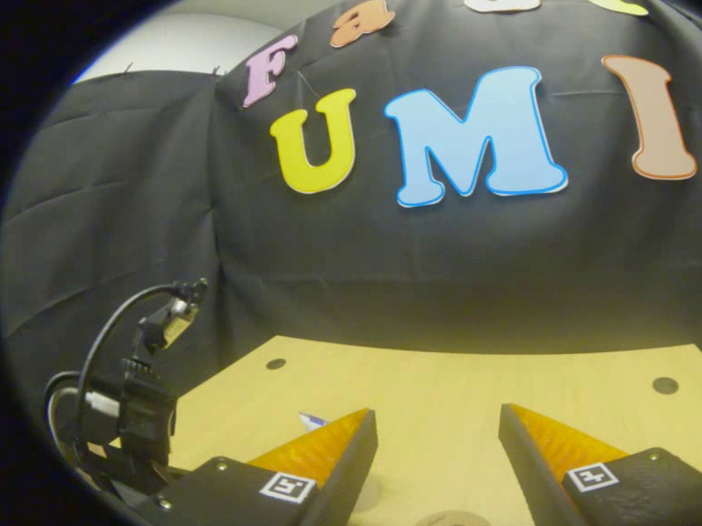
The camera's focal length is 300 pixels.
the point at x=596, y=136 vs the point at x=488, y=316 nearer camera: the point at x=596, y=136
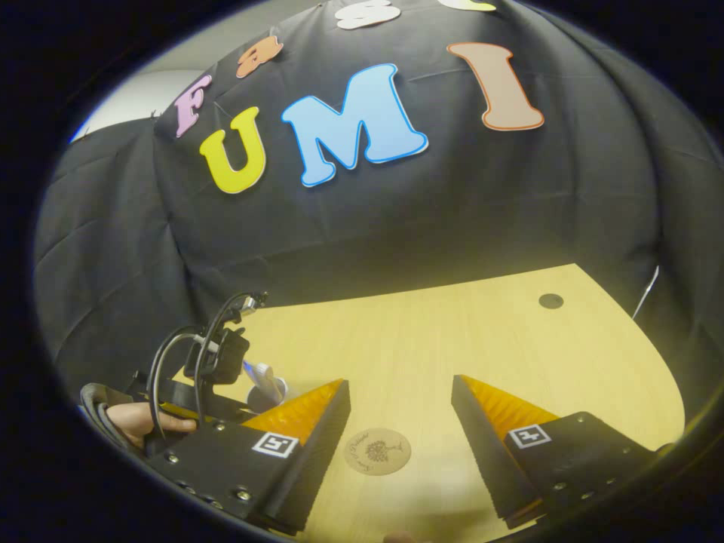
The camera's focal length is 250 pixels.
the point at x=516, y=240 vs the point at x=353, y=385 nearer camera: the point at x=353, y=385
